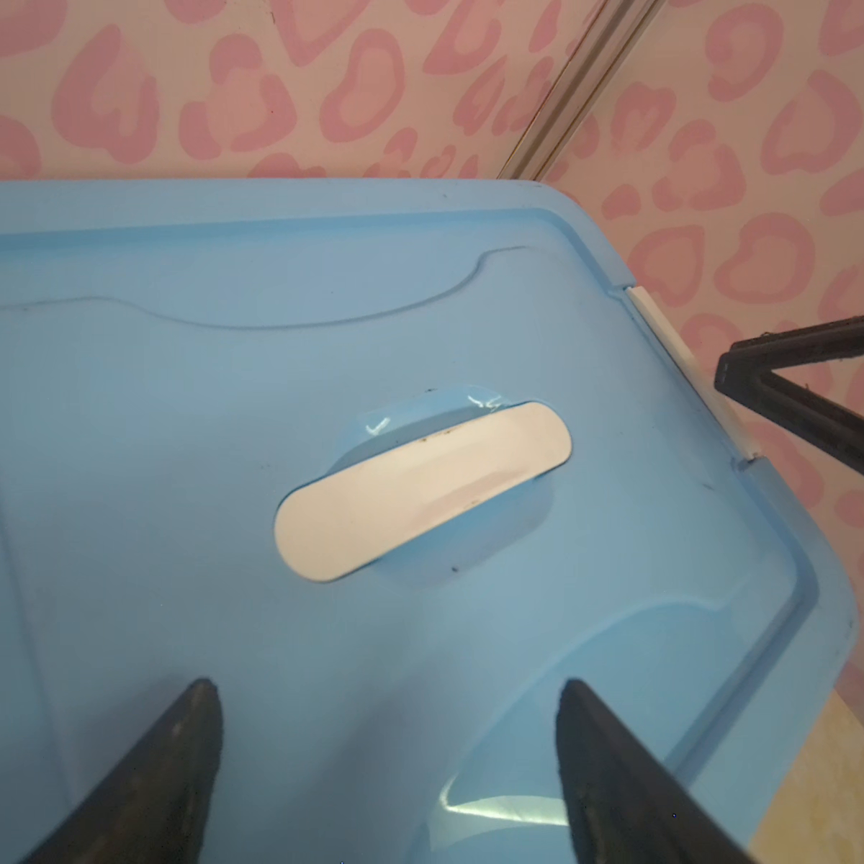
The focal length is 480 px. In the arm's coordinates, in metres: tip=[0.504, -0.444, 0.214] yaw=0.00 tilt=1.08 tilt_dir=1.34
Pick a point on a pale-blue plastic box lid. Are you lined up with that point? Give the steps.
Pale-blue plastic box lid: pixel (86, 448)
Going straight down, the gripper lands at: (345, 717)
Offset right in the image ≈ -0.066 m
Offset up in the image ≈ 0.051 m
Image right, in the arm's axes = (cos(yaw), sin(yaw)) = (cos(0.00), sin(0.00)) = (1.000, 0.000)
Image up, in the arm's axes = (-sin(yaw), cos(yaw)) = (0.000, 1.000)
Move = offset right × image right + offset up × image up = -0.066 × (1.000, 0.000) + 0.051 × (0.000, 1.000) = (-0.066, 0.051) m
Goal = tip + move = (0.504, -0.444) + (-0.066, 0.051) = (0.438, -0.393) m
Distance to move = √((-0.066)² + 0.051²) = 0.083 m
Lined up (within 0.02 m)? 0.083 ≥ 0.02, so no
